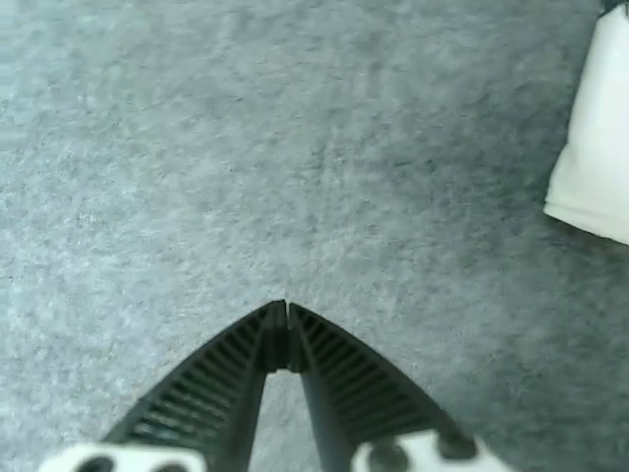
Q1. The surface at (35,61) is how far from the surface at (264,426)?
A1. 253 millimeters

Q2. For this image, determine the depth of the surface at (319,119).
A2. 243 millimeters

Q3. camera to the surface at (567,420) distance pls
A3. 239 millimeters

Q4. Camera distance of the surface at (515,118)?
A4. 231 millimeters

